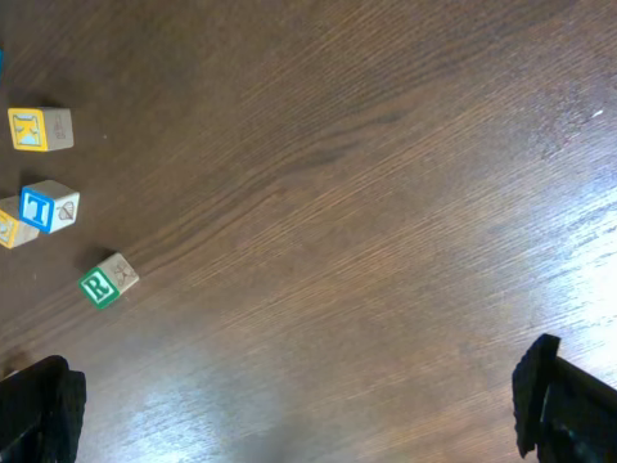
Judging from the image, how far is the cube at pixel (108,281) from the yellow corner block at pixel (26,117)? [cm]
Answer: 13.7
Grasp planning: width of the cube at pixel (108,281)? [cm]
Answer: 4.2
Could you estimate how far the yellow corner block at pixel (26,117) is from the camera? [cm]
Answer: 30.5
